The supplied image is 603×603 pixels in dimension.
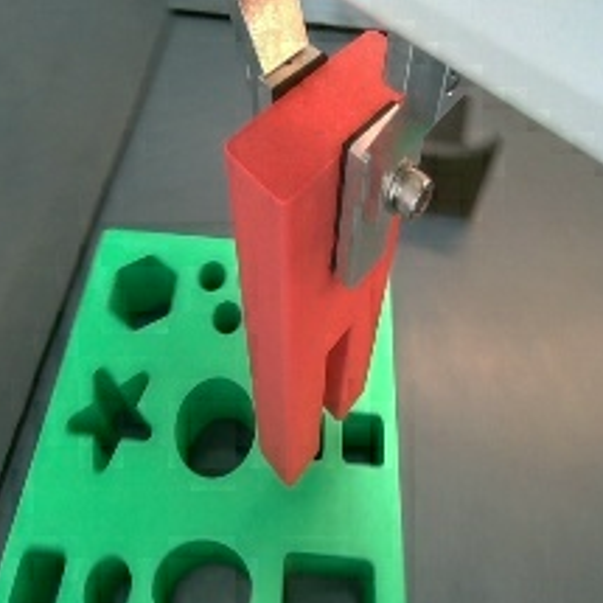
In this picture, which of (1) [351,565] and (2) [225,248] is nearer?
(1) [351,565]

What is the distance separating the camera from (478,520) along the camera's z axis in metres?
0.312

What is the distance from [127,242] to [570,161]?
459mm

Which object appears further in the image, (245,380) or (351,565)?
(245,380)

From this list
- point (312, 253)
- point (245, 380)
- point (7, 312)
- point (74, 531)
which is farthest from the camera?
point (7, 312)

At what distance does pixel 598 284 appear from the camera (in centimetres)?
41.0

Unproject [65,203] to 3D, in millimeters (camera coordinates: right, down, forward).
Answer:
(-215, -67, 397)

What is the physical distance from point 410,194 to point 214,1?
575 millimetres

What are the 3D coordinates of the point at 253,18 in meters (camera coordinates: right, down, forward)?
(-0.013, -0.058, 0.120)

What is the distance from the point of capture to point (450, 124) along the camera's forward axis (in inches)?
18.54

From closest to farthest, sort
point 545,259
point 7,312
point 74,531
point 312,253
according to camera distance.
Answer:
point 312,253 < point 74,531 < point 7,312 < point 545,259

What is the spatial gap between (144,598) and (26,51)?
0.362 m

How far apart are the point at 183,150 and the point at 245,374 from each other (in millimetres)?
246

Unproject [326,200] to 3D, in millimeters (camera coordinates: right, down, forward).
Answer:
(7, -21, 120)

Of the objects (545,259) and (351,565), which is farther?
(545,259)

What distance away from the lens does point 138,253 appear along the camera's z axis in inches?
13.46

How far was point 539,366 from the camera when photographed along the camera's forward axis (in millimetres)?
369

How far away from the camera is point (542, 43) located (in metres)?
0.065

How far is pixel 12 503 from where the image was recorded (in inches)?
11.93

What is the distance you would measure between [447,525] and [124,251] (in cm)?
28.7

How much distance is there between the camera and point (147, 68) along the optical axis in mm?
525

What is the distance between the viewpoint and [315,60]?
0.425 feet
